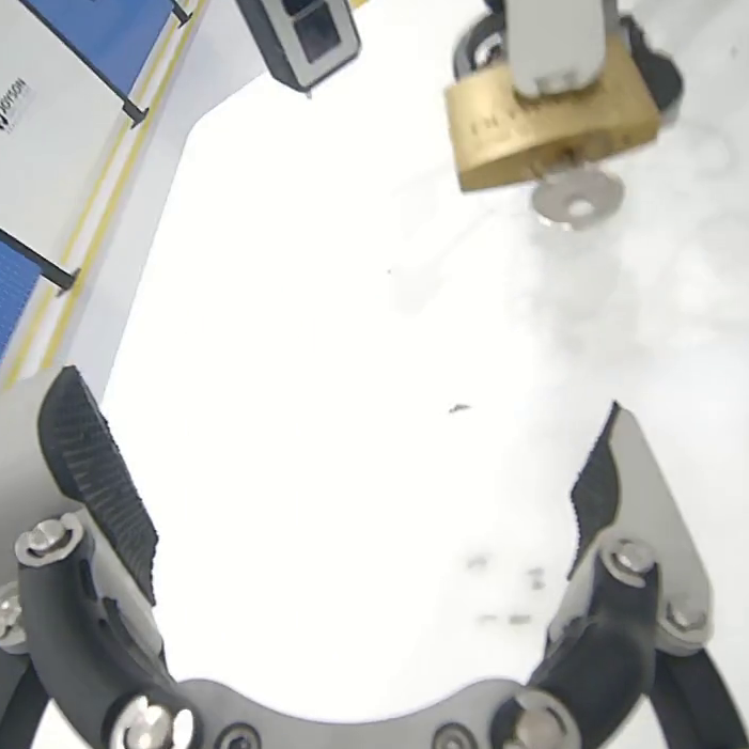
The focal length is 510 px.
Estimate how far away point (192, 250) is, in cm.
52.3
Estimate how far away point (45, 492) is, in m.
0.078
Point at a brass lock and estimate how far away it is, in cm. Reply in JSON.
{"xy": [511, 139], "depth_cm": 11.6}
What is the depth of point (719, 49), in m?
0.288
